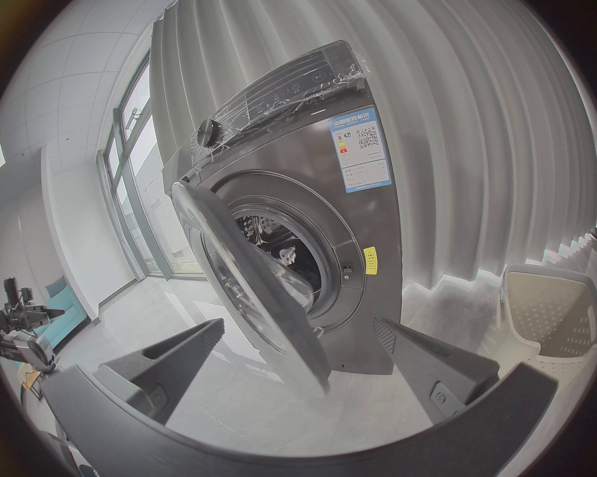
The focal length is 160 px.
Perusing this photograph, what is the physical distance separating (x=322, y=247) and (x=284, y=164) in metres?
0.159

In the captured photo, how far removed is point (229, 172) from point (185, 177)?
0.518ft

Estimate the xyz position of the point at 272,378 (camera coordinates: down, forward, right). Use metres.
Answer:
(0.556, 0.510, -0.104)

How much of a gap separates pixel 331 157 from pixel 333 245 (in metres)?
0.146

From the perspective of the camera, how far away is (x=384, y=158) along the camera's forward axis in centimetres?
18.9

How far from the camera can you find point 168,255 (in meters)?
1.960

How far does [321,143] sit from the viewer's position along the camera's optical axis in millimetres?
211

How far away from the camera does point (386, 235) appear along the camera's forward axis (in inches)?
9.15

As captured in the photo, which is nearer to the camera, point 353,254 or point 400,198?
point 353,254

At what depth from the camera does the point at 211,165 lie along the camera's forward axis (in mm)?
300

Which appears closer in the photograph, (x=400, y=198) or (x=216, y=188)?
(x=216, y=188)

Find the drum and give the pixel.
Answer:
(279, 249)

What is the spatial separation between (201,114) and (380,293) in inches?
43.97

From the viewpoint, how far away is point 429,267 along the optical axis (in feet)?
2.047

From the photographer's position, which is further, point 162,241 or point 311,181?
point 162,241

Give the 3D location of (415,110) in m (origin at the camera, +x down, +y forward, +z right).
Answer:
(-0.461, 0.404, 0.423)

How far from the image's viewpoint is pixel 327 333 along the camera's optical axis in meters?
0.388

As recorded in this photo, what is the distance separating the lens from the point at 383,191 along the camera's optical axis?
0.208m
